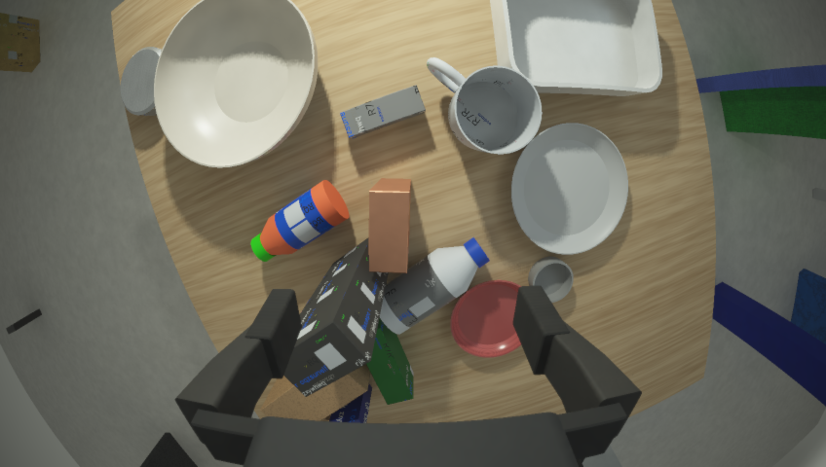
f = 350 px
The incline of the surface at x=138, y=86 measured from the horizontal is 0°.
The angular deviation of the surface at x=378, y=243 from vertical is 90°.
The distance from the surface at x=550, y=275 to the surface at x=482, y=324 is 0.100 m.
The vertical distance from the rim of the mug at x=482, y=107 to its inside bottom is 0.068 m.
